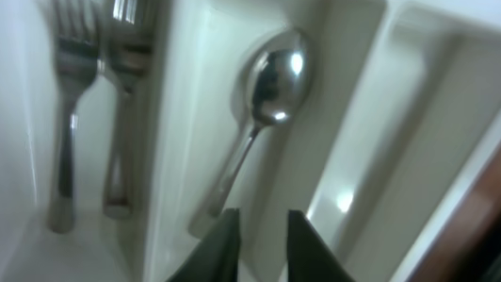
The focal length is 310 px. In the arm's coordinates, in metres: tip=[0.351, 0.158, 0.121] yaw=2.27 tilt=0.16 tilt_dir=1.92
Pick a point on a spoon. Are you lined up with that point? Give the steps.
Spoon: at (279, 78)
Where the gripper would land: (233, 76)
Offset right in the picture ~ 0.031 m
Offset up in the picture ~ -0.002 m
Picture right, in the arm's axes = (cos(yaw), sin(yaw)) = (cos(2.27), sin(2.27)) = (-0.644, 0.765)
Picture up, in the arm's axes = (-sin(yaw), cos(yaw)) = (-0.765, -0.644)
Move = offset right * picture right + offset up * picture up = 0.031 * (-0.644, 0.765) + (-0.002) * (-0.765, -0.644) = (-0.018, 0.025) m
Target = tip + move = (0.351, 0.158) + (-0.018, 0.025) = (0.333, 0.183) m
Distance to move = sqrt((-0.018)**2 + 0.025**2) = 0.031 m
Lined up (within 0.02 m)? 0.031 >= 0.02, so no
